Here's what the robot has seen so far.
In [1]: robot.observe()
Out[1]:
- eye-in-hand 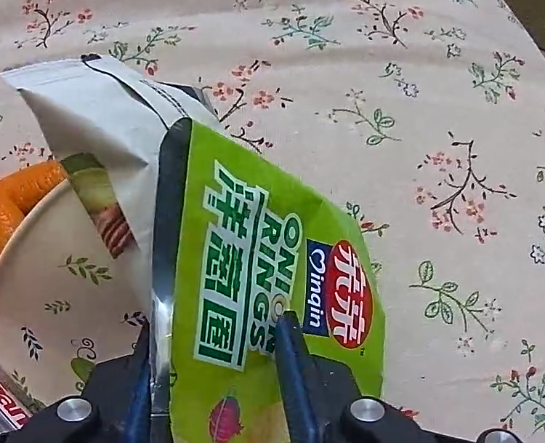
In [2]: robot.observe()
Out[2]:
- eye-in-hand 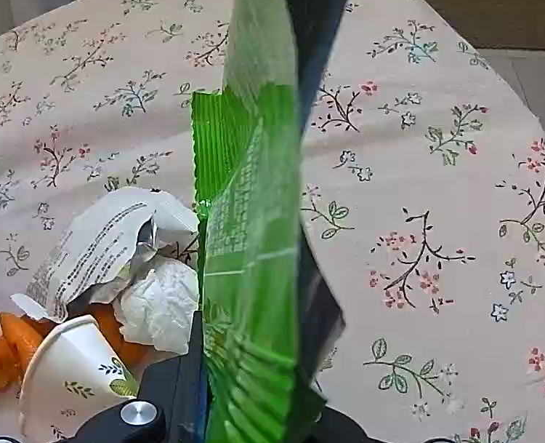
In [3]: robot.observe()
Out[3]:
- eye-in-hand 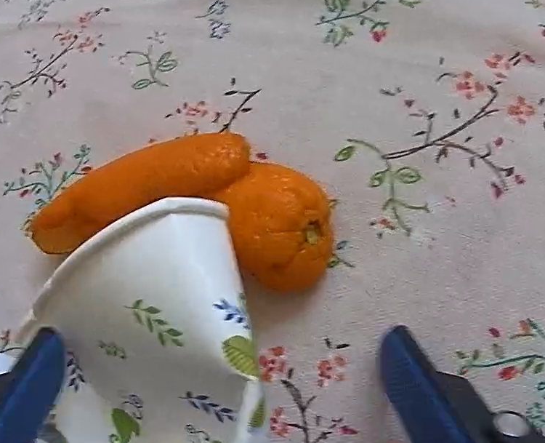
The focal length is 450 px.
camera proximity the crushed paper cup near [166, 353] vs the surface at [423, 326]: crushed paper cup near [166, 353]
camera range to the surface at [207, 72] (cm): 17.4
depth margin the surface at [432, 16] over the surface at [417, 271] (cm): 2.6
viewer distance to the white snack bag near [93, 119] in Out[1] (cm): 8.9
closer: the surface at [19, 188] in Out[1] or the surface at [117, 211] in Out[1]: surface at [117, 211] in Out[1]
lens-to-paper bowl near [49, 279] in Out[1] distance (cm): 12.1
